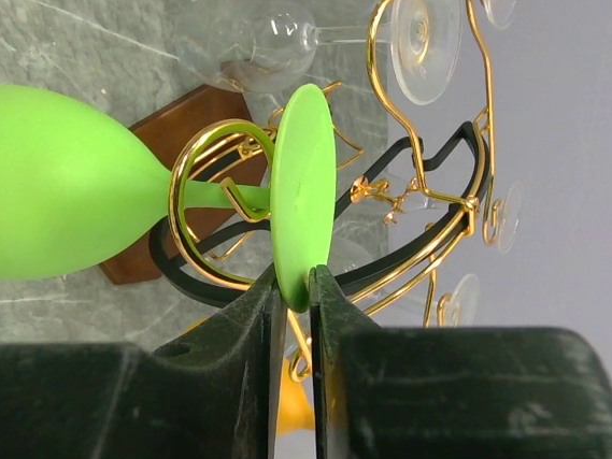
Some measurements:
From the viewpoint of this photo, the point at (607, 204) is 20.5 inches away.
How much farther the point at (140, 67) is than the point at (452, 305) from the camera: 2.3 inches.
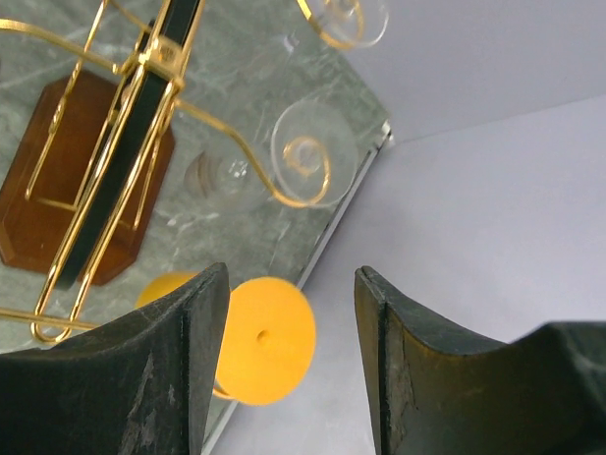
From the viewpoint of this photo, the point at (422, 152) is 25.0 inches away.
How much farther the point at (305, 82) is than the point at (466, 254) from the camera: 5.3 inches.
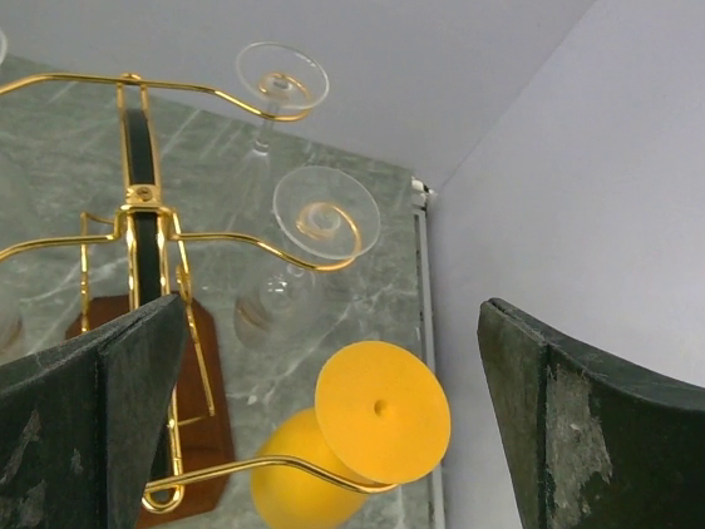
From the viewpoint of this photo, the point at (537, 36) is 21.5 inches away.
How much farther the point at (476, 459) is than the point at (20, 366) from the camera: 17.5 inches.
